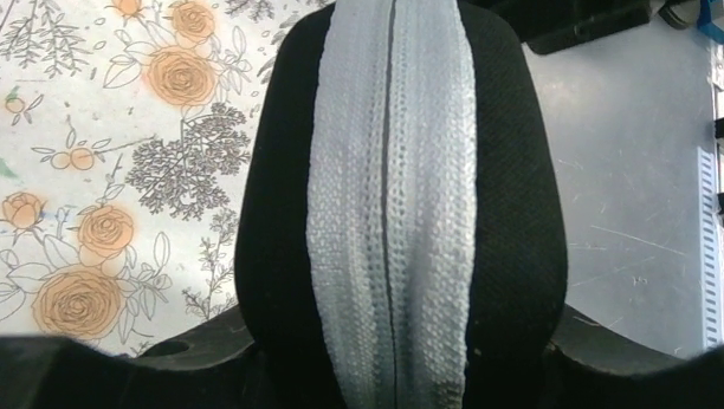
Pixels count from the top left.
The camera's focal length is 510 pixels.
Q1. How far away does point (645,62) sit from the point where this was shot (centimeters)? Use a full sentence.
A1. In this image, the depth of point (645,62) is roughly 59.4cm.

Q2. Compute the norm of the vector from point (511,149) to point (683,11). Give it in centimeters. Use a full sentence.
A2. The straight-line distance between point (511,149) and point (683,11) is 73.7cm.

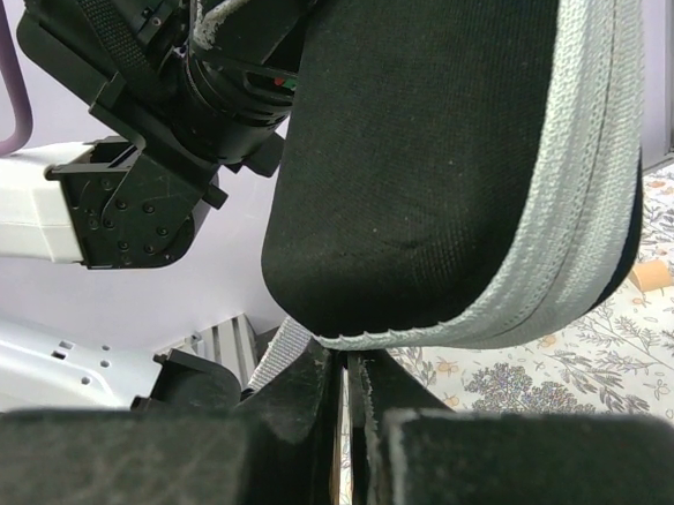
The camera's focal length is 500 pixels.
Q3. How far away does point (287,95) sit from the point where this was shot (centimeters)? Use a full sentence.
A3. In this image, the depth of point (287,95) is roughly 21.1cm.

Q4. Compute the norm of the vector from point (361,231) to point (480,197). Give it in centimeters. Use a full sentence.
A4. The straight-line distance between point (361,231) and point (480,197) is 2.4cm.

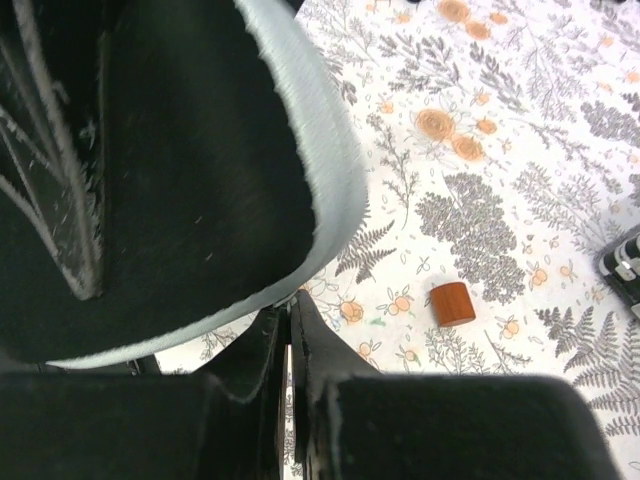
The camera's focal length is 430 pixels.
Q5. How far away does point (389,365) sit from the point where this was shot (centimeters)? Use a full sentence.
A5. In this image, the depth of point (389,365) is roughly 34.3cm.

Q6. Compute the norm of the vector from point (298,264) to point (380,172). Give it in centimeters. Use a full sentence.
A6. The straight-line distance between point (298,264) and point (380,172) is 33.2cm.

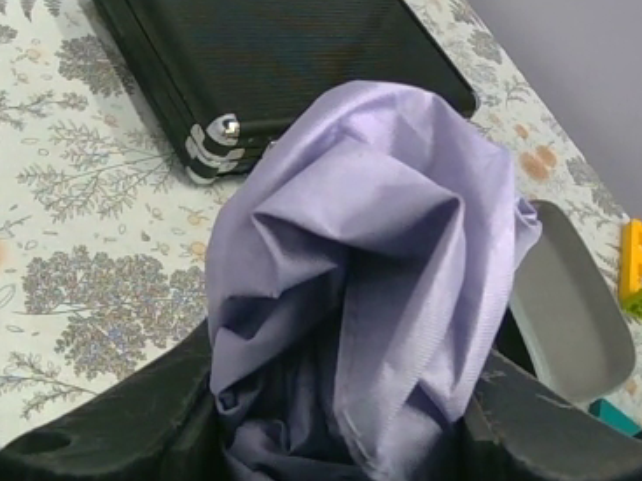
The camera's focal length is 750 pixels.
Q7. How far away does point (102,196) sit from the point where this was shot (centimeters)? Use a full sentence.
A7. In this image, the depth of point (102,196) is roughly 49.8cm.

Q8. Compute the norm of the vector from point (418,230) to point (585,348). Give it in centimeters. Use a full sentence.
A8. The straight-line distance between point (418,230) and point (585,348) is 57.0cm.

